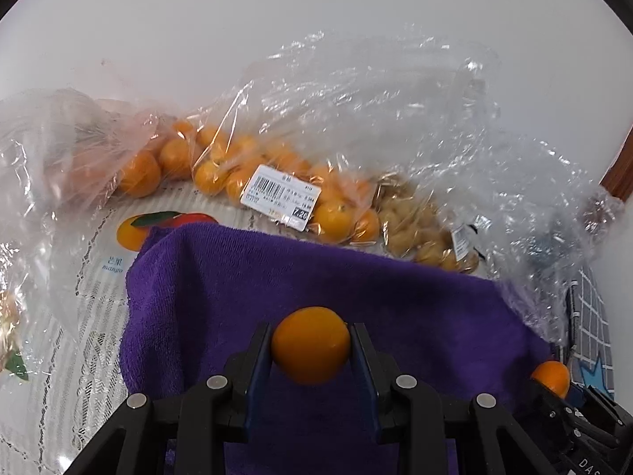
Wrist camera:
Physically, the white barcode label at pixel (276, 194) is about 0.057 m in length.
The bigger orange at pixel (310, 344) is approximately 0.032 m in width.
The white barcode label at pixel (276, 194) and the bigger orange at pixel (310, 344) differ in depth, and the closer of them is the bigger orange.
